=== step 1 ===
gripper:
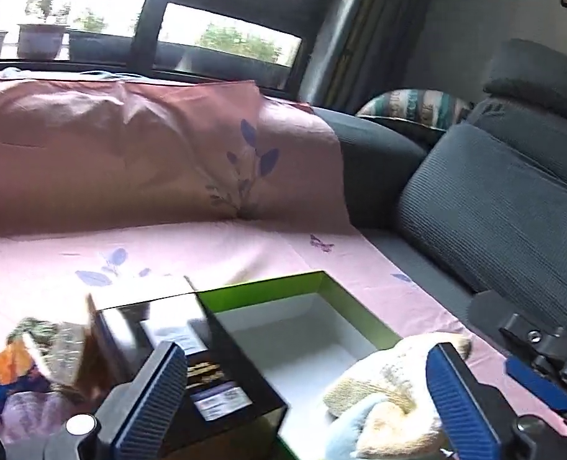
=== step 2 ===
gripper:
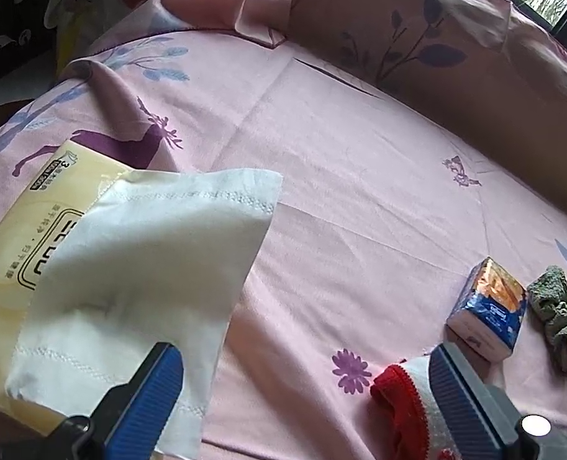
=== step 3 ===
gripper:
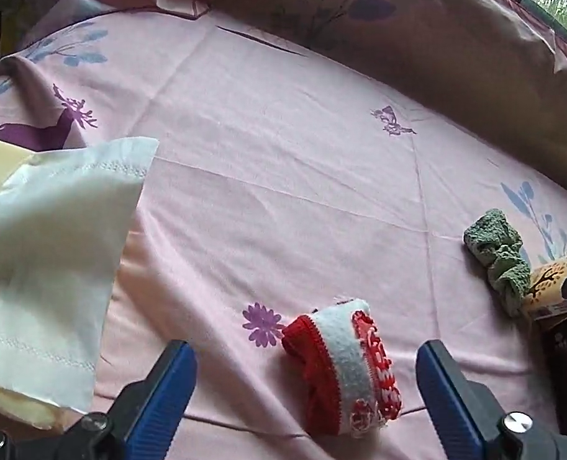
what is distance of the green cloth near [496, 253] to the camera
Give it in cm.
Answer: 30.2
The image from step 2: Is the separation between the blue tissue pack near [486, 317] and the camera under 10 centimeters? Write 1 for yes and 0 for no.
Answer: 0
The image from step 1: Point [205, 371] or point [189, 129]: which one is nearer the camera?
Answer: point [205, 371]
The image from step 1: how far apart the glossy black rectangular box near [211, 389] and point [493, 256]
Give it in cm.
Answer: 72.9
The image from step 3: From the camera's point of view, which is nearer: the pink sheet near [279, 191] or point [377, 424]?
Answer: point [377, 424]
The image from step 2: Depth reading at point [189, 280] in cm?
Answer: 13.1
